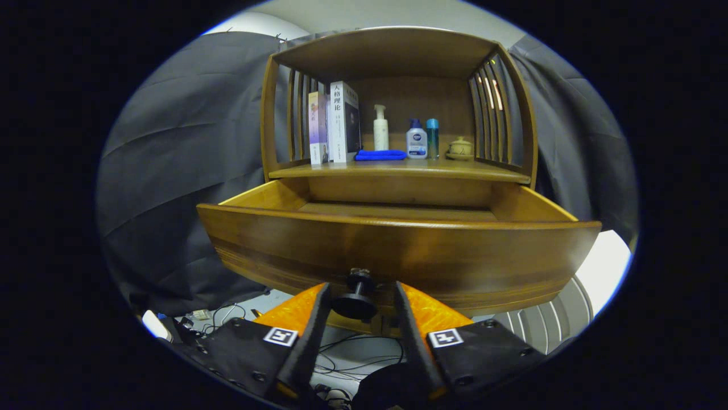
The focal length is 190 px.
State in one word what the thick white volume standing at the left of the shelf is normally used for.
Reading
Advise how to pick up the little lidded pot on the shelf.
Grip it gently around the body and keep it upright so the lid doesn't fall off.
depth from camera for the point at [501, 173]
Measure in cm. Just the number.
26.2
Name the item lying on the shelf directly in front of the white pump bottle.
The folded blue cloth
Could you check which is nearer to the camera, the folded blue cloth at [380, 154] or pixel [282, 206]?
pixel [282, 206]
